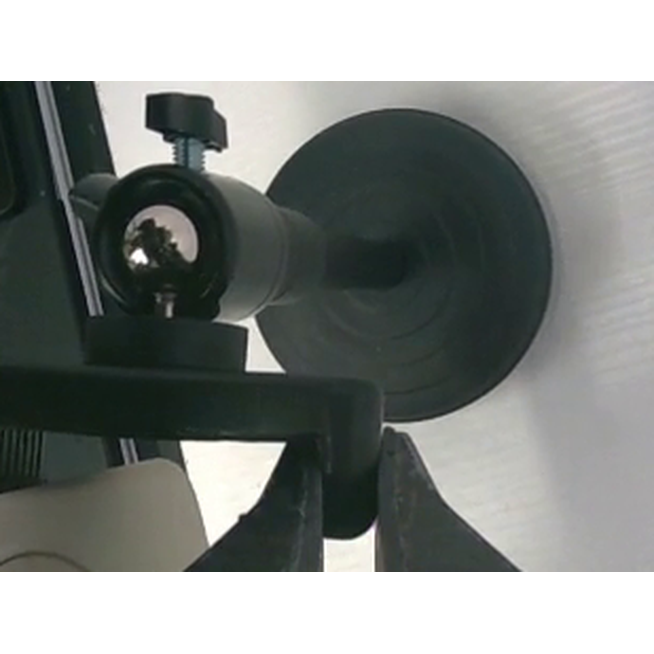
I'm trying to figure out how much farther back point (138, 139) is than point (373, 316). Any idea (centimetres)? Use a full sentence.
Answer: Along the depth axis, point (138, 139) lies beyond point (373, 316) by 8.1 centimetres.
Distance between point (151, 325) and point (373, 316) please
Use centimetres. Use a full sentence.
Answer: The segment joining point (151, 325) and point (373, 316) has a length of 17.1 centimetres.
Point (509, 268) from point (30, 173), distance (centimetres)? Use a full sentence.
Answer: A string stretched from point (509, 268) to point (30, 173) would measure 23.6 centimetres.
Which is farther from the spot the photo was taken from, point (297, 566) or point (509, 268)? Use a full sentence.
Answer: Between point (509, 268) and point (297, 566), the one that lies farther from the camera is point (509, 268).
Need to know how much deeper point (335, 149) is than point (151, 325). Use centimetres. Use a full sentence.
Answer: Behind point (151, 325), at a greater camera distance, sits point (335, 149), by 17.5 centimetres.
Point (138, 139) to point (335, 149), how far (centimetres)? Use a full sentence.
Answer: The Euclidean distance from point (138, 139) to point (335, 149) measures 11.5 centimetres.
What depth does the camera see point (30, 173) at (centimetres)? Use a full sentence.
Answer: From the viewpoint of this photo, point (30, 173) is 39.8 centimetres away.
